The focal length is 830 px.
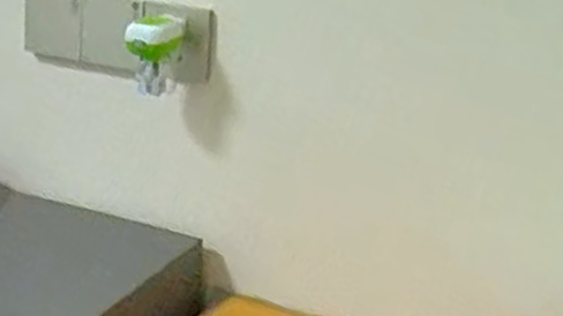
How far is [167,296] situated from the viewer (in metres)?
0.933

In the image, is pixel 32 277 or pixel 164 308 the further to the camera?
pixel 32 277

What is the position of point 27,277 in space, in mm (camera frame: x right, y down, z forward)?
(-357, 168, 1146)

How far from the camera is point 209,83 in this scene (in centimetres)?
98.5

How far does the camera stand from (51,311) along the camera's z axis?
1163 mm

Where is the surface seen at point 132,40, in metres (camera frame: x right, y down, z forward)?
(-0.160, -0.125, 0.884)

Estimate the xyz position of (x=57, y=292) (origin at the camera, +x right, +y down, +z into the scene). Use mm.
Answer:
(-320, 192, 1165)

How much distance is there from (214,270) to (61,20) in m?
0.359

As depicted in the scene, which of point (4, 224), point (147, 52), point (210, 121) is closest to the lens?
point (147, 52)

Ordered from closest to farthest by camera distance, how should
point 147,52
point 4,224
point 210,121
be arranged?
point 147,52
point 210,121
point 4,224

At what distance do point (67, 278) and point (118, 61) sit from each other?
0.341 meters

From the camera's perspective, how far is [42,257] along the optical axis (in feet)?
3.777

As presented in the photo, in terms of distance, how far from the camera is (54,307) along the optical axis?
116.5 centimetres

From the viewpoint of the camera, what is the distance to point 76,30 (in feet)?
3.300

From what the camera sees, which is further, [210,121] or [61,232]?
[61,232]

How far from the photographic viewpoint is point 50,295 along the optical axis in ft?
3.807

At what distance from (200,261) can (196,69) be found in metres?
0.230

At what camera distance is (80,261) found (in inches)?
46.07

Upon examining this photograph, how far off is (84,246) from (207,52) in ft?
1.260

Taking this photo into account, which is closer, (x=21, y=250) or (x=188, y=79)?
(x=188, y=79)

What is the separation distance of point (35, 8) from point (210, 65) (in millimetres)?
241

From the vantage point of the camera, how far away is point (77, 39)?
1009 millimetres

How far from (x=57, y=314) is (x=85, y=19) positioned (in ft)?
1.420
